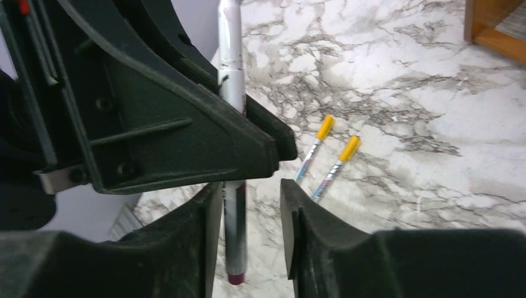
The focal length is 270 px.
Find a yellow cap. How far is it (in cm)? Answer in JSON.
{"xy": [327, 123], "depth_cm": 42.0}
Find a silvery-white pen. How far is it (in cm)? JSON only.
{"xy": [231, 74], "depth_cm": 9.5}
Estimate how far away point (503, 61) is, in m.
0.323
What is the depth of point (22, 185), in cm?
18.0
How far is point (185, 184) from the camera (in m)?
0.108
